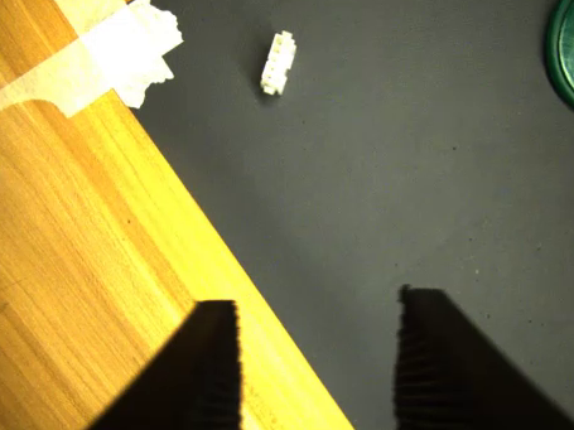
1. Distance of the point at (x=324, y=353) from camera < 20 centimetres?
no
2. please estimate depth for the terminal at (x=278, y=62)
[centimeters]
The terminal at (x=278, y=62) sits about 35.8 centimetres away.
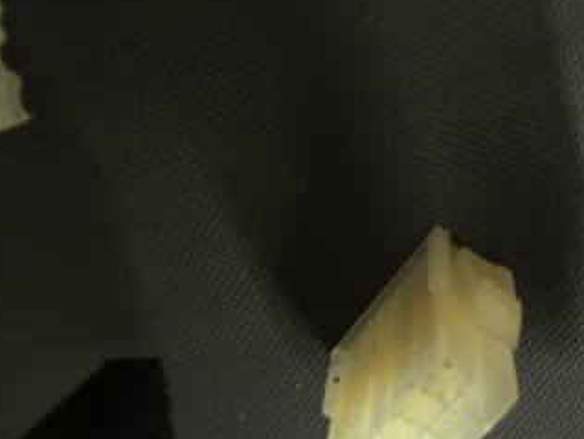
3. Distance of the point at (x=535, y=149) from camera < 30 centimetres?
yes
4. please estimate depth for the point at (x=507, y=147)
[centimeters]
The point at (x=507, y=147) sits about 15.2 centimetres away.
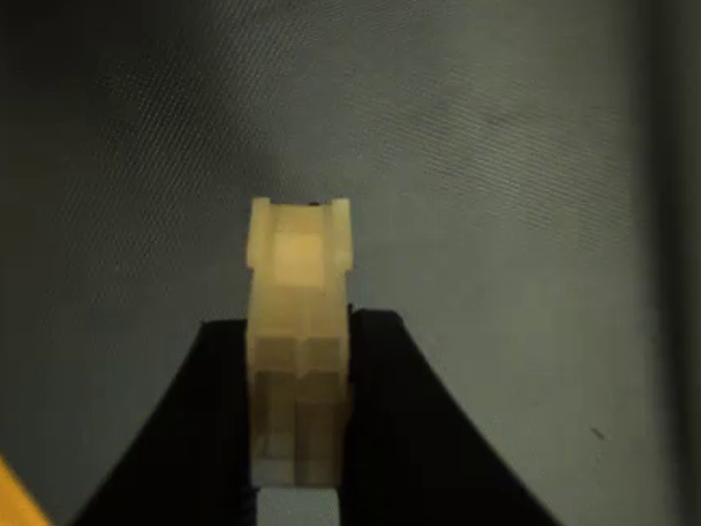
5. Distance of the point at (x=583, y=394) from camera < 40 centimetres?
yes
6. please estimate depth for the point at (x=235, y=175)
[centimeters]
The point at (x=235, y=175) sits about 19.6 centimetres away.
